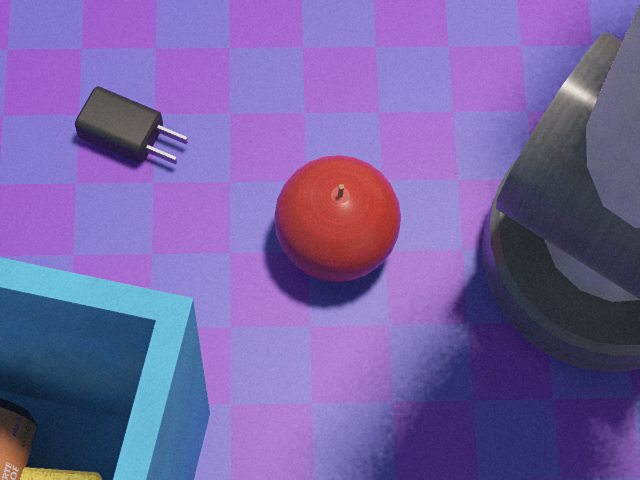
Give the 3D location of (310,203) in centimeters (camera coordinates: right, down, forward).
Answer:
(-0.5, -1.7, 67.5)

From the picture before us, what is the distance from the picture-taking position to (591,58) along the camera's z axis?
60.8cm

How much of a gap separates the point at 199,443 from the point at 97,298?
0.159 m

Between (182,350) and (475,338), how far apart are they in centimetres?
21.9

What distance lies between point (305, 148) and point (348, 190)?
79mm

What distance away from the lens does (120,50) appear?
0.765 m

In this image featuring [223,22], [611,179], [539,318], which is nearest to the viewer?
[611,179]

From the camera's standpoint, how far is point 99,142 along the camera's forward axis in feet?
2.410

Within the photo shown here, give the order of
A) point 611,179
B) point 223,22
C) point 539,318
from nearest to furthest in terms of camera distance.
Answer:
1. point 611,179
2. point 539,318
3. point 223,22

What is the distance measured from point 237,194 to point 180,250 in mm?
43

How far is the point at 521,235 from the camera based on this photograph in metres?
0.695

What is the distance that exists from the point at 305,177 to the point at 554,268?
0.129m

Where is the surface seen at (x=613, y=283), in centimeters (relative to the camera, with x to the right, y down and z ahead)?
(13.8, 2.0, 66.4)

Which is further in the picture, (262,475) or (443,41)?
(443,41)

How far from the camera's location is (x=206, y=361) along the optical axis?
0.702m

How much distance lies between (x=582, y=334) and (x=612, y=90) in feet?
0.547

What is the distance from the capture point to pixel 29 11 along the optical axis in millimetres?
772

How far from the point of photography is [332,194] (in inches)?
26.55

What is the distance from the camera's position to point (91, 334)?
0.566m

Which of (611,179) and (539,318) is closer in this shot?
(611,179)

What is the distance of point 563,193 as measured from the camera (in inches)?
23.94

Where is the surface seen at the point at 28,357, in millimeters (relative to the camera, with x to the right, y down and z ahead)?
(-128, 52, 620)
